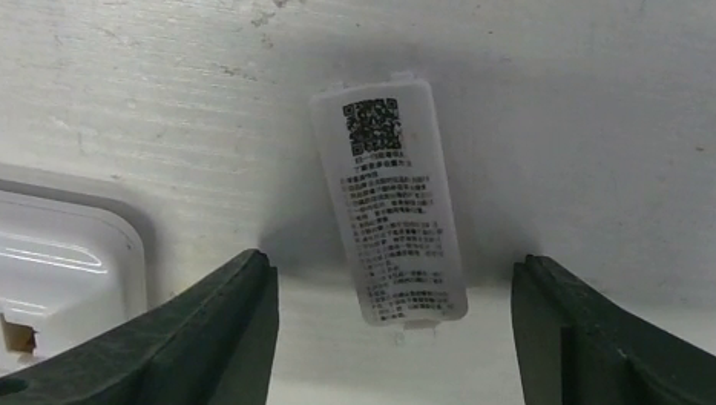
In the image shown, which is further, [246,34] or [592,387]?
[246,34]

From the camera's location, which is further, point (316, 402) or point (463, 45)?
point (316, 402)

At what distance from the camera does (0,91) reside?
0.448 ft

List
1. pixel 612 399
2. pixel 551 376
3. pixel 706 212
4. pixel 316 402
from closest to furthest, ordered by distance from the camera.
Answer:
pixel 612 399 → pixel 551 376 → pixel 706 212 → pixel 316 402

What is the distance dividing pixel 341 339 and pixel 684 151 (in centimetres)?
9.1

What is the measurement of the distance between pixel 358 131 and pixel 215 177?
34 millimetres

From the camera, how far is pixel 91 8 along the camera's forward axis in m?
0.124

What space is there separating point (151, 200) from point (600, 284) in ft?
0.333

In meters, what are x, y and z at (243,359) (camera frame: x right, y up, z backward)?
(-0.020, -0.028, -0.121)

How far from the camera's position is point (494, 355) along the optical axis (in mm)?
165

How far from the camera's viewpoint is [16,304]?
141 millimetres

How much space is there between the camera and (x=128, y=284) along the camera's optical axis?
0.475 ft

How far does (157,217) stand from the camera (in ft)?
0.495

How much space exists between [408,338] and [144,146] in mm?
76

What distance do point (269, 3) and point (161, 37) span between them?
2.2cm

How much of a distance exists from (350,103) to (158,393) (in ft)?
0.217

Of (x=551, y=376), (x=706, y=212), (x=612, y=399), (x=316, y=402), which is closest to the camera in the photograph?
(x=612, y=399)

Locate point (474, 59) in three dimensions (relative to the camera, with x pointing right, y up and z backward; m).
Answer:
(0.021, 0.026, -0.120)

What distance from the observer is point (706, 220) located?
135 mm

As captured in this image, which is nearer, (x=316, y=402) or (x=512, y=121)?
(x=512, y=121)

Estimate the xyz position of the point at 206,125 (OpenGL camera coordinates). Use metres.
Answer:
(-0.030, 0.016, -0.135)

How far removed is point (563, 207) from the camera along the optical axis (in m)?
0.137

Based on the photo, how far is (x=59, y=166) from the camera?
146 mm
